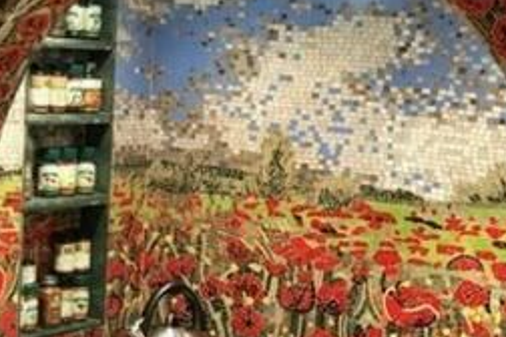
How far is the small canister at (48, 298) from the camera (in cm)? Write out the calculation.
Edge pixels: (49, 276), (49, 326)
Actual span: about 11.8 cm
Span in the image = 326 - 276 = 50 px
Focal length: about 1280 px
Depth = focal length * actual span / span in the image = 1280 * 11.8 / 50 = 302.1 cm
